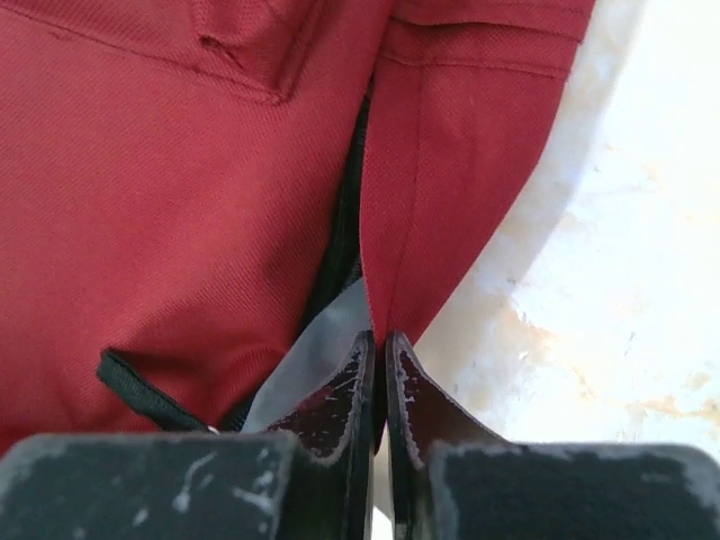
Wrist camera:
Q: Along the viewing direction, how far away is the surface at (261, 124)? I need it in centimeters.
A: 14.9 centimeters.
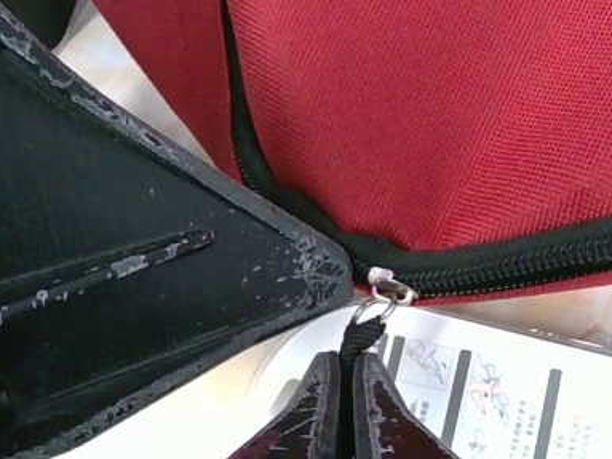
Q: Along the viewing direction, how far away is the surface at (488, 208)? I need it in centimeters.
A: 14.6 centimeters.
